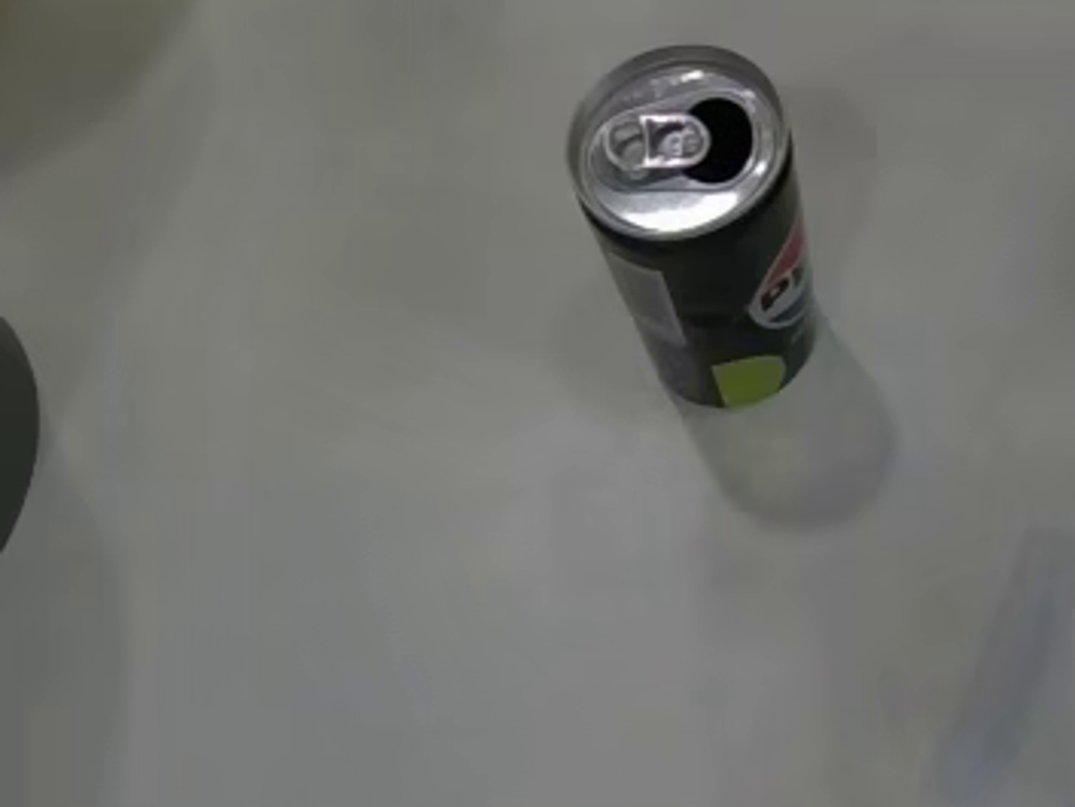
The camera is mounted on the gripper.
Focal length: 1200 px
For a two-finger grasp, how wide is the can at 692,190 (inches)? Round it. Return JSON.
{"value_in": 2}

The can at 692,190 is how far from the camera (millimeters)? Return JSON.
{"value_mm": 271}

